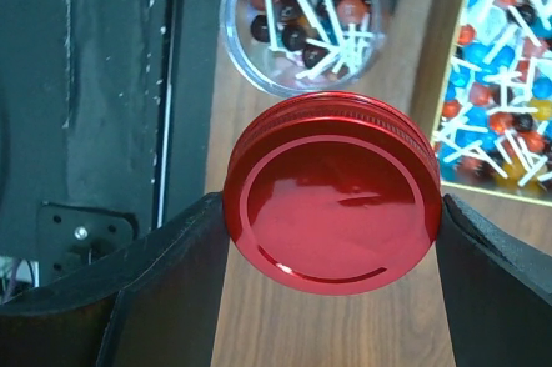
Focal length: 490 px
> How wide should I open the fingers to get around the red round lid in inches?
2.3
